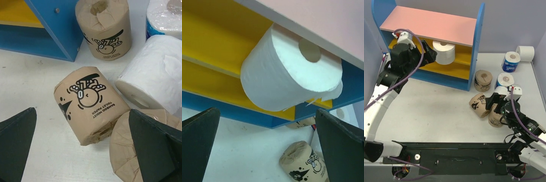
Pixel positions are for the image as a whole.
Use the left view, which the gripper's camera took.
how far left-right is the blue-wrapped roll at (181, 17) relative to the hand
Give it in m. right by 0.155 m
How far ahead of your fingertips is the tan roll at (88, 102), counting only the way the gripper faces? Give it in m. around 0.074 m
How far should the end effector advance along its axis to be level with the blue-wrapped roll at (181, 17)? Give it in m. around 0.171 m
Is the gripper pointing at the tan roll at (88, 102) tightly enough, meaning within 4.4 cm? nope
